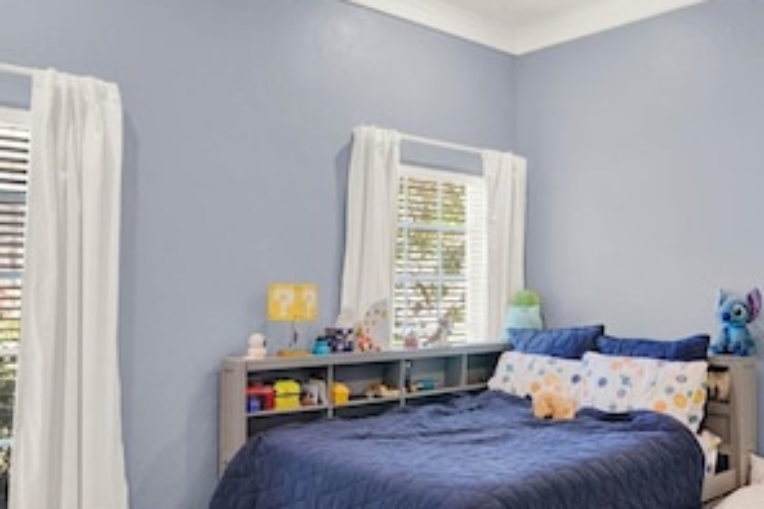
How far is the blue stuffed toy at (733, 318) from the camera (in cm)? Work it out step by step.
Edges: (752, 288), (744, 356)
Real span ≈ 35.3 cm
Span in pixels = √((752 − 744)² + (356 − 288)²) = 68 px
Focal length ≈ 770 px
Depth = focal length × real span / span in pixels = 770 × 35.3 / 68 = 399.7 cm
